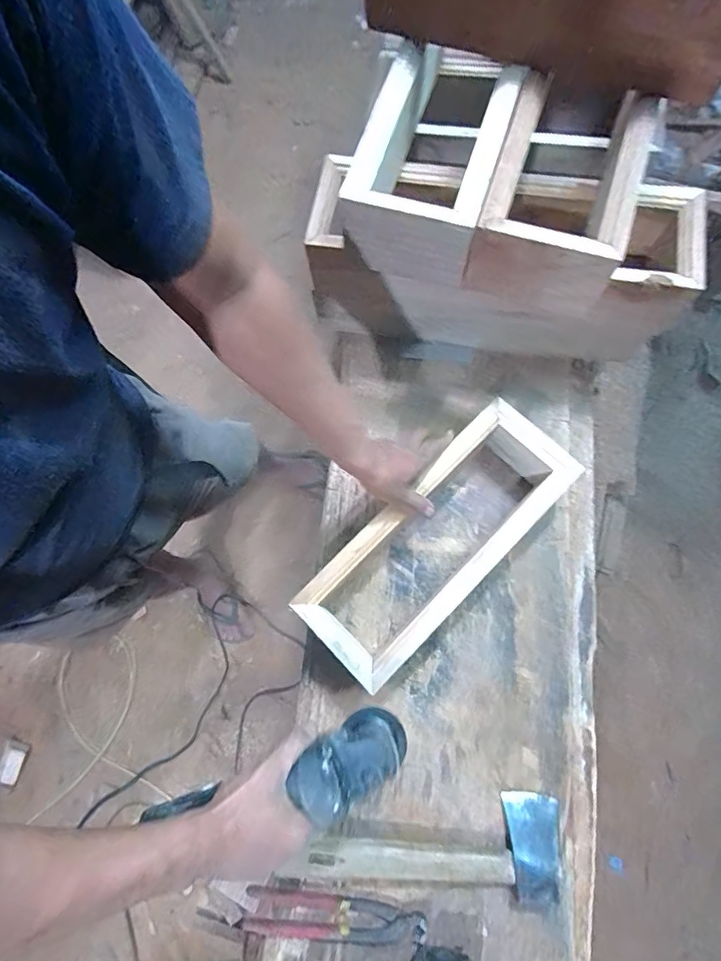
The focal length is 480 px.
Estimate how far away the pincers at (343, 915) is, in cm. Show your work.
Edges: (241, 917), (424, 938)
Actual size: about 22.4 cm
Size in the image = sqrt((424 - 241)^2 + (938 - 917)^2) = 184 px
Distance from the camera = focal length * actual size / size in the image = 480 * 22.4 / 184 = 58.4 cm
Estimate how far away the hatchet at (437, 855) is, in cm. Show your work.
Edges: (284, 869), (559, 899)
Actual size: about 34.2 cm
Size in the image = sqrt((559 - 284)^2 + (899 - 869)^2) = 277 px
Distance from the camera = focal length * actual size / size in the image = 480 * 34.2 / 277 = 59.3 cm
